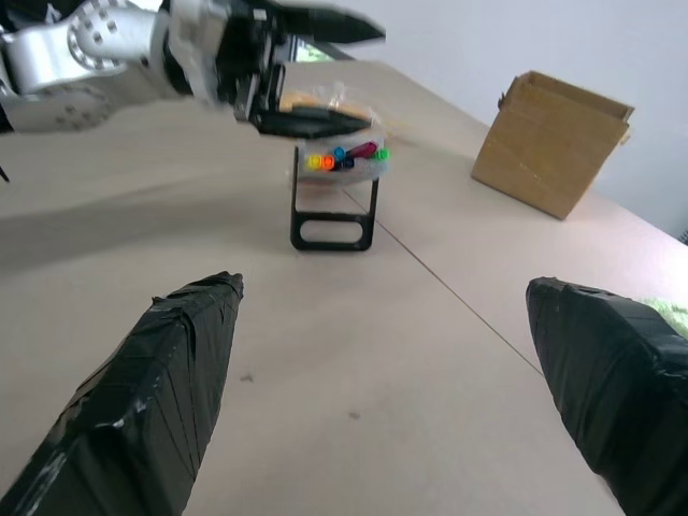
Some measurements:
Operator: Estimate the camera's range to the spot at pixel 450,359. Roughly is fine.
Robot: 30 cm
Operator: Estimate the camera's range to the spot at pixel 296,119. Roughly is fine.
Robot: 28 cm
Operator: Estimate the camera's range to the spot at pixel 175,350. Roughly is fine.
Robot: 7 cm
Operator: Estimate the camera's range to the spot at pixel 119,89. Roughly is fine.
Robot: 27 cm
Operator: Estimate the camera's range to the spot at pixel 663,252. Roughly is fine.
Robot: 47 cm
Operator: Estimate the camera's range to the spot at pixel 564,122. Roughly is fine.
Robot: 46 cm
